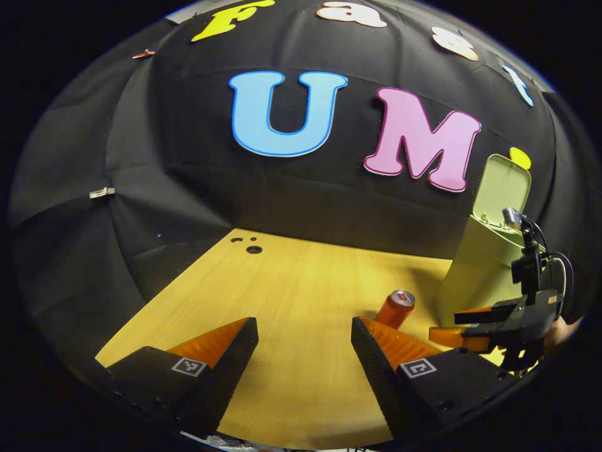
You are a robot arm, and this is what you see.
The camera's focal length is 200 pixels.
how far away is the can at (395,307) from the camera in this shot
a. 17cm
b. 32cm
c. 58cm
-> b
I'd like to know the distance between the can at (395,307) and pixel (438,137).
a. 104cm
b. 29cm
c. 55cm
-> c
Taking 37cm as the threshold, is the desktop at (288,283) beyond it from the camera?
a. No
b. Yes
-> b
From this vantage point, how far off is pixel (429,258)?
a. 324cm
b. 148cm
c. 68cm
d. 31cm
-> c
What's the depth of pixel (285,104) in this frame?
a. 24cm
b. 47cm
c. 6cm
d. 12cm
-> b
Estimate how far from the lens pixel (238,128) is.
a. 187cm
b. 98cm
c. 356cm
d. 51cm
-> d
